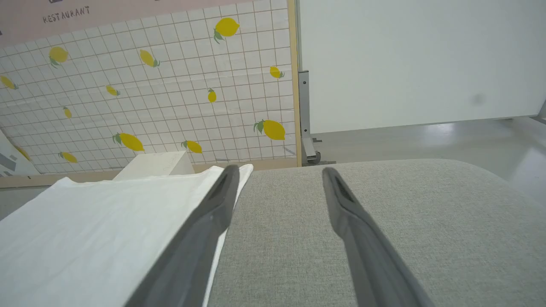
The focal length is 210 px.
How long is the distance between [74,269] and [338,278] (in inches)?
10.26

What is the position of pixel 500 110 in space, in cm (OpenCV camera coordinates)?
(105.7, -19.7, 92.2)

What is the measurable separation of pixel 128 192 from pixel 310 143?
2.430 feet

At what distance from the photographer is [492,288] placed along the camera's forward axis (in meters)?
0.162

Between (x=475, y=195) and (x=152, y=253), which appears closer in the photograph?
(x=152, y=253)

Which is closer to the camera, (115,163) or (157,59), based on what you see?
(157,59)

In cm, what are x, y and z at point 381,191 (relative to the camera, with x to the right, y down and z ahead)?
(14.0, 5.0, 26.7)

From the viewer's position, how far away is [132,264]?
0.673 ft

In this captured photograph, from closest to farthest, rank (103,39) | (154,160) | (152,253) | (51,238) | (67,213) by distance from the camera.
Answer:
1. (152,253)
2. (51,238)
3. (67,213)
4. (103,39)
5. (154,160)

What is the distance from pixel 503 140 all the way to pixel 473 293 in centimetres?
117.4

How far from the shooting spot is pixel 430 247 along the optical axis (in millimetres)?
193

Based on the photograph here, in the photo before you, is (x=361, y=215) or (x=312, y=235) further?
(x=312, y=235)

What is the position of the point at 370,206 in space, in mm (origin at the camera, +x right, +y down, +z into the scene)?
(115, 63, 244)

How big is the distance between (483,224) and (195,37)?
0.771m

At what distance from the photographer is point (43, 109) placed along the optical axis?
793 mm

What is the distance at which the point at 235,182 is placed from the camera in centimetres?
10.0

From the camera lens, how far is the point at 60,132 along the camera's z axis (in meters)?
0.851

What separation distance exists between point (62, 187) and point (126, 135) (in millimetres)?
552

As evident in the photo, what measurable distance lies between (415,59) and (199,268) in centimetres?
105.3

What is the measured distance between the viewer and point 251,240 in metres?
0.217

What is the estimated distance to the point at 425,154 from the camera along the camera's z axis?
90.8 centimetres

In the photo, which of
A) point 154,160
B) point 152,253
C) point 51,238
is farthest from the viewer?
point 154,160

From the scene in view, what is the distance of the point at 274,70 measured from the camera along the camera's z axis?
690mm
